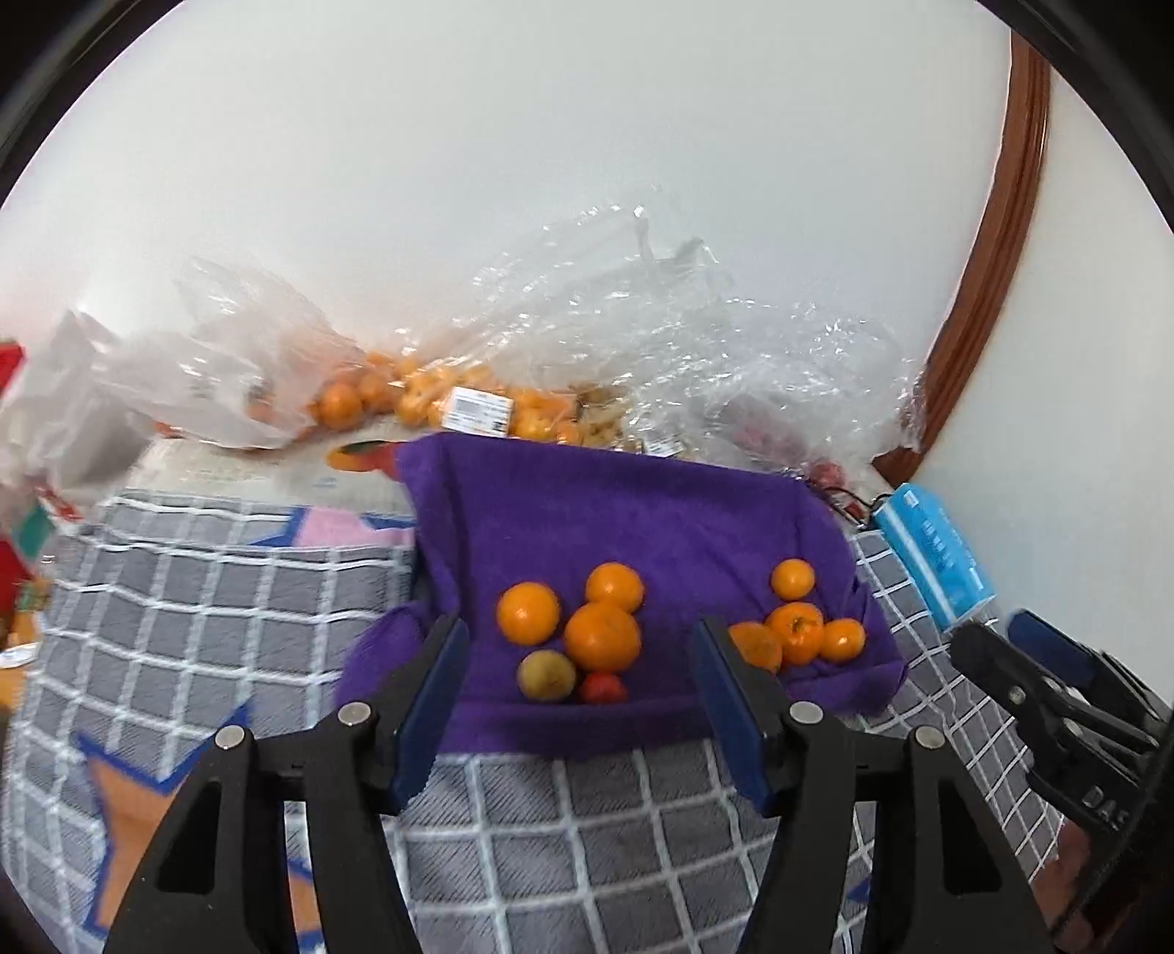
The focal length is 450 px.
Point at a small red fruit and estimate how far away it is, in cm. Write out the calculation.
Pixel: (601, 687)
Opposite edges: (578, 688), (625, 688)
Size in the image = 625 - 578 = 47 px
Actual size ≈ 2.4 cm
Depth = focal length · actual size / size in the image = 450 · 2.4 / 47 = 23.0 cm
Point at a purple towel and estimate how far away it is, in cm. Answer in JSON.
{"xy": [503, 511], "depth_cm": 31.5}
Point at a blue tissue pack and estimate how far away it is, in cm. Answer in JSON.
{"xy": [915, 525], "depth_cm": 36.9}
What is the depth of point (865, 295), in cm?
44.2
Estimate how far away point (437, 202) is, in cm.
31.8
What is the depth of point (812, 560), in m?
0.345
